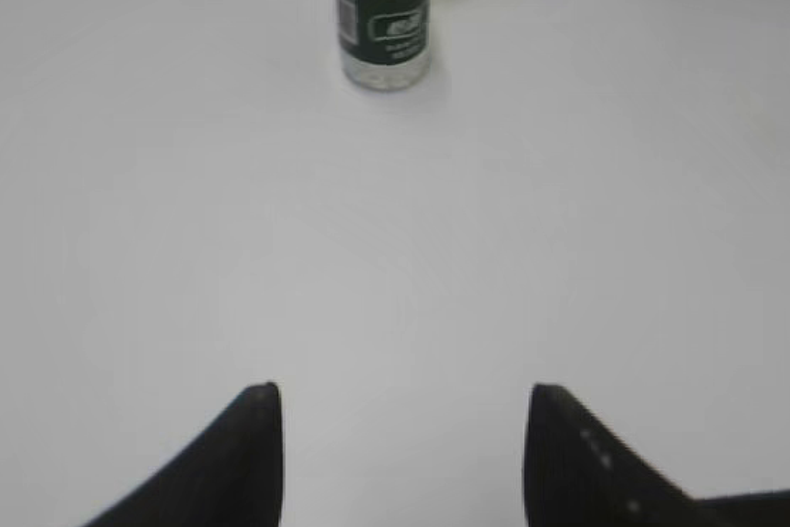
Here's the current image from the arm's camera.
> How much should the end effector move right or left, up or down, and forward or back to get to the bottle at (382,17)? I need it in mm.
left 7 millimeters, up 55 millimeters, forward 326 millimeters
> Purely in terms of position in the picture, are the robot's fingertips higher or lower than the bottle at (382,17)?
lower
